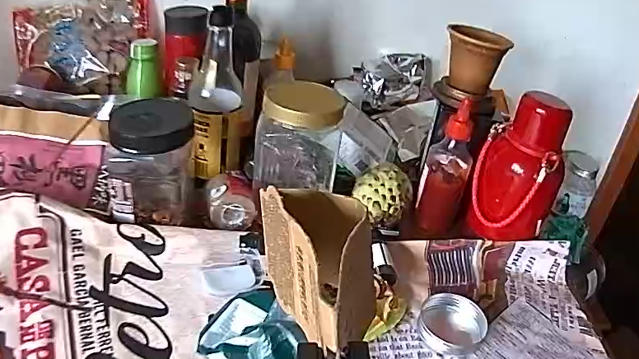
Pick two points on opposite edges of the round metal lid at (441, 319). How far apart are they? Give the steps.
Physical span ≈ 7.4 cm
Edges: (419, 310), (484, 338)
Apparent span = √((484 − 419)² + (338 − 310)²) = 71 px
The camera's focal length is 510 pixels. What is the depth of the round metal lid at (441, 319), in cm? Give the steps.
Depth = focal length × physical span / apparent span = 510 × 7.4 / 71 = 53.2 cm
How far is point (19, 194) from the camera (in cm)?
44.9
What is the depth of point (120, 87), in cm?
71.4
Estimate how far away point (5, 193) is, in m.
0.445
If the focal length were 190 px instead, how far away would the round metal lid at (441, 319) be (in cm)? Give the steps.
Depth = focal length × physical span / apparent span = 190 × 7.4 / 71 = 19.8 cm
